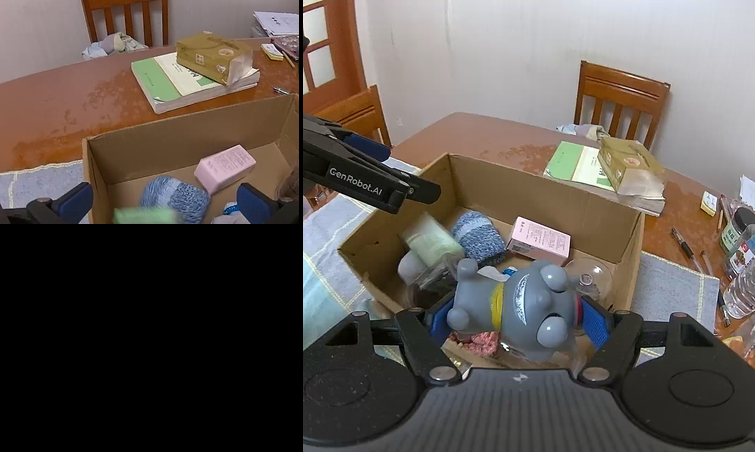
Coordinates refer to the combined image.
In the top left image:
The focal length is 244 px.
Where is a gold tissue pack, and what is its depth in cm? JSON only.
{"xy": [214, 56], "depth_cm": 42.3}
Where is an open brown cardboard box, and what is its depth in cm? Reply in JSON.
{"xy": [233, 118], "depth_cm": 30.2}
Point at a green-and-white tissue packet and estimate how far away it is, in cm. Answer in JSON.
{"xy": [147, 220], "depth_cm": 24.6}
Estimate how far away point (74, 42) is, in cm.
105.2
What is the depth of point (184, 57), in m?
0.478
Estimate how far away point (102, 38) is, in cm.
102.4
